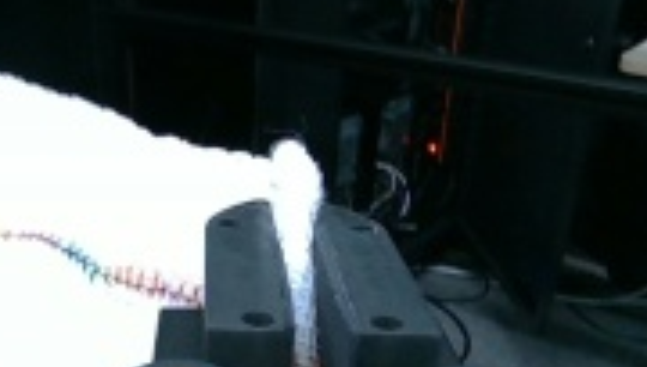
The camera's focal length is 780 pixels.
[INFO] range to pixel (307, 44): 3.9 feet
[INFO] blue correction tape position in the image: not in view
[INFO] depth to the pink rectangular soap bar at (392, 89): pink rectangular soap bar not found
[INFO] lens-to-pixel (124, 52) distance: 4.7 feet
